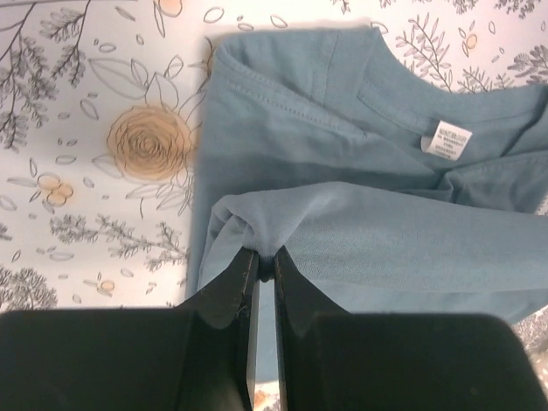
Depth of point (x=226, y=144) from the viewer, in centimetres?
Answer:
around 18.2 cm
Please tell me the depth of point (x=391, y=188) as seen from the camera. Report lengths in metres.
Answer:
around 0.227 m
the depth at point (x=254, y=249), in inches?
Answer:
around 5.4 in
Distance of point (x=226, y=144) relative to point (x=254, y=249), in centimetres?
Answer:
around 7.0 cm
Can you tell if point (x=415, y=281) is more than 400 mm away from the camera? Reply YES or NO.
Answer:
NO
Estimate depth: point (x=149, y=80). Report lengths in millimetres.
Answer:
around 156 mm
